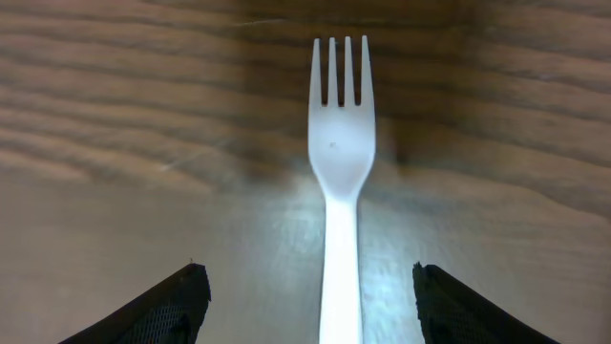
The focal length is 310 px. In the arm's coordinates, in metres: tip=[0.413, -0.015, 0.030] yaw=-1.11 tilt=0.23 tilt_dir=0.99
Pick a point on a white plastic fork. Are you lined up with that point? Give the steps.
White plastic fork: pixel (341, 192)
Going straight down, the gripper lands at: (315, 229)
Error right in the image ≈ 0.011 m
Error up in the image ≈ 0.017 m
Image right, in the arm's axes = (cos(yaw), sin(yaw)) = (cos(-1.11), sin(-1.11)) = (0.445, -0.896)
Image up, in the arm's axes = (-sin(yaw), cos(yaw)) = (0.896, 0.445)
Move = error right * image right + error up * image up = 0.011 * (0.445, -0.896) + 0.017 * (0.896, 0.445) = (0.020, -0.002) m
New position = tip + move = (0.413, -0.015) + (0.020, -0.002) = (0.433, -0.017) m
Length of the move = sqrt(0.020^2 + (-0.002)^2) = 0.02010 m
Lined up (within 0.02 m)? 0.02010 >= 0.02, so no
